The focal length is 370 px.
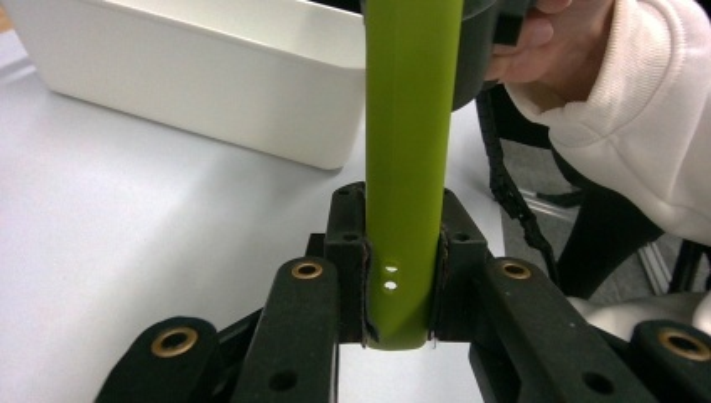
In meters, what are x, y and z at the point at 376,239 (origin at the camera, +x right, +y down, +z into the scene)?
(0.005, 0.008, 0.080)

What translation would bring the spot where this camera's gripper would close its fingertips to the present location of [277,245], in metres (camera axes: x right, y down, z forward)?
(-0.061, 0.021, 0.127)

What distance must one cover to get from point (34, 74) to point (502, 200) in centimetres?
42.2

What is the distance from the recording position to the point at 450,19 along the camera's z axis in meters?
0.060

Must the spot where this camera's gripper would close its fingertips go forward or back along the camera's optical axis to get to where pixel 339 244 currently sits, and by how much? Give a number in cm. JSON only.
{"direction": "back", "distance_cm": 3.5}

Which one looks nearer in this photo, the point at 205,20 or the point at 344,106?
the point at 344,106

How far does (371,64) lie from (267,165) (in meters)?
0.238

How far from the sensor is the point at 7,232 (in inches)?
8.36

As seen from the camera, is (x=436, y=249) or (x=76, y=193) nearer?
(x=436, y=249)

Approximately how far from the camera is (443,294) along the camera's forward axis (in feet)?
0.267

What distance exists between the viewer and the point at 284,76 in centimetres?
24.2

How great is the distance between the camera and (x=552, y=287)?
6.8 cm

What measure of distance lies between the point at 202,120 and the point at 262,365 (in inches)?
10.76

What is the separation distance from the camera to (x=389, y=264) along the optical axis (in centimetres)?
8.1

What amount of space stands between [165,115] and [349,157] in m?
0.153

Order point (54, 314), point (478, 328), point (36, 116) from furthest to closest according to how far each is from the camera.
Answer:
point (36, 116), point (54, 314), point (478, 328)

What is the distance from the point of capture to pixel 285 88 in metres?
0.248

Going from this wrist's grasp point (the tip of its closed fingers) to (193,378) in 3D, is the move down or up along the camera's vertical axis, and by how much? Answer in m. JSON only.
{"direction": "down", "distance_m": 0.017}

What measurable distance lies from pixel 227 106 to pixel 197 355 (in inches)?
9.70

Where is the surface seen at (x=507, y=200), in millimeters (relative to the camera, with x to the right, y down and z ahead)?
(128, -2, 308)

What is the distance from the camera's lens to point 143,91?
0.912 feet

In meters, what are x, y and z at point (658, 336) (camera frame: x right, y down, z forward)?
(0.048, 0.021, 0.057)

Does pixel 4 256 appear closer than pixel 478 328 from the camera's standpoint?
No

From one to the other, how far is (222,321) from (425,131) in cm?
17.6

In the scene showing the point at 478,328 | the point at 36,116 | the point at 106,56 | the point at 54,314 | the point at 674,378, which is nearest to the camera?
the point at 674,378

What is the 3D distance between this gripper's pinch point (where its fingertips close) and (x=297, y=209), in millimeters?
162

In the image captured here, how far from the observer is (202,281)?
0.703 ft
